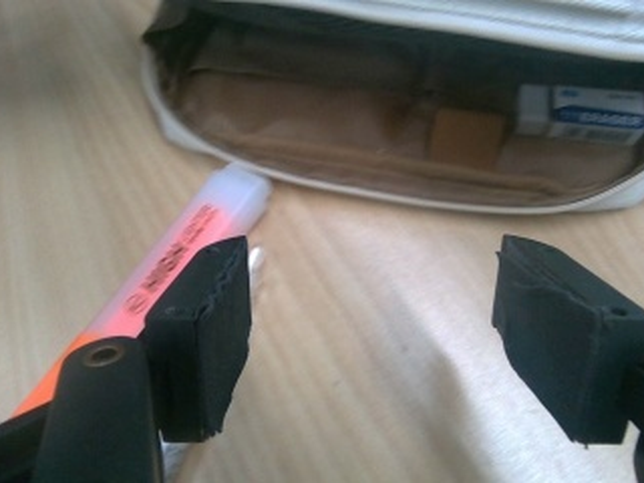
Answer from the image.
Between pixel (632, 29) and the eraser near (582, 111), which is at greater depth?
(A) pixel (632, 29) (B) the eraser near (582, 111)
B

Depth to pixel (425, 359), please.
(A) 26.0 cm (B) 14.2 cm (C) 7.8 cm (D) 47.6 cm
B

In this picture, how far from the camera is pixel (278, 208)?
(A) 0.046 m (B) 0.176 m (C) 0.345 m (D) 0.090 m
B

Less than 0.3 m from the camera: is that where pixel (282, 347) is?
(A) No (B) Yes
B

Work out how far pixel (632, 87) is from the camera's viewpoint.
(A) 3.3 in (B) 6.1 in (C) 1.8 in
B

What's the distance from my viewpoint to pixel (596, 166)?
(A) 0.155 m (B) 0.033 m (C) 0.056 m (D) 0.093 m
A

